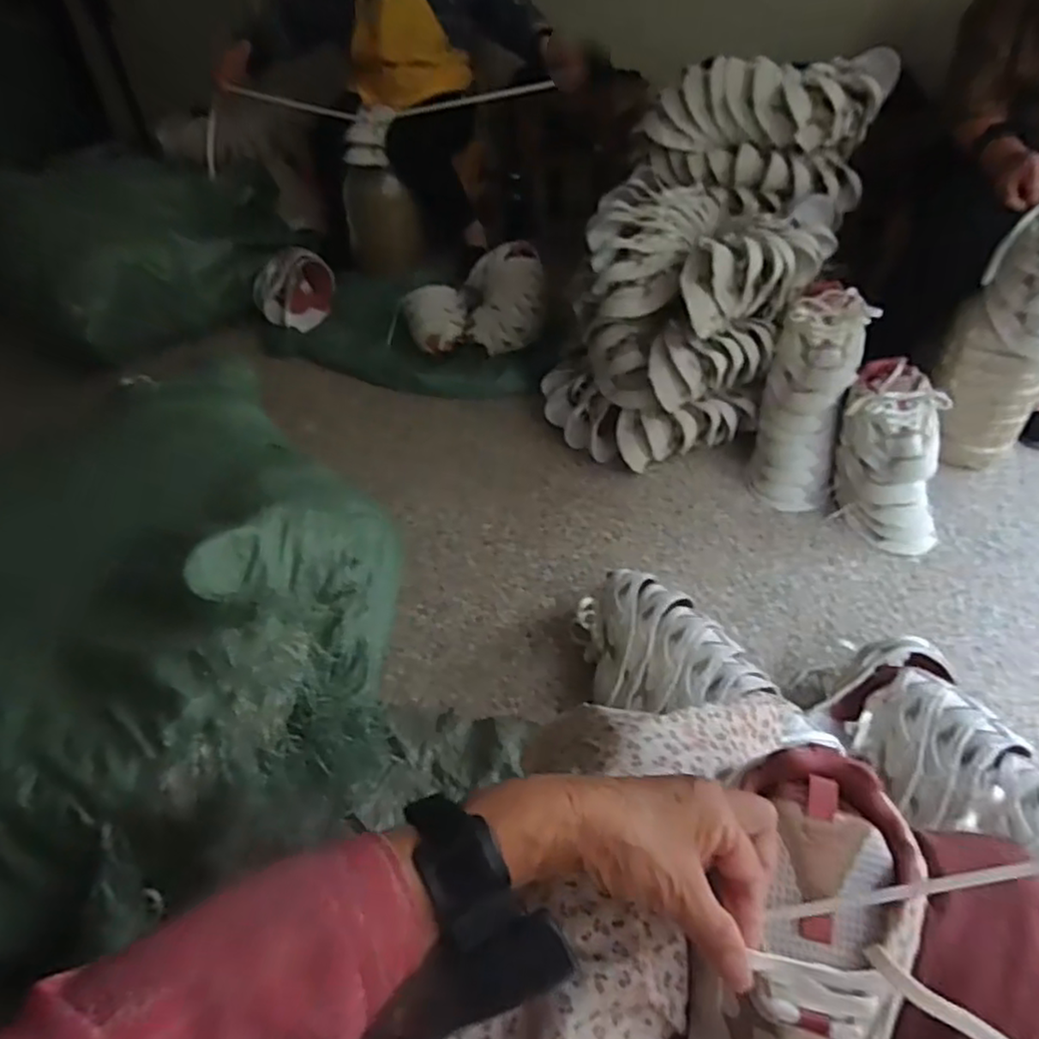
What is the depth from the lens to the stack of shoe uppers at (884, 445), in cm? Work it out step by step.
Edges: (903, 358), (882, 550)
Actual size across the view ≈ 33.5 cm
Size in the image = √((903 - 882)² + (550 - 358)²) = 193 px
Focal length ≈ 680 px
Depth = focal length · actual size / size in the image = 680 · 33.5 / 193 = 118.0 cm
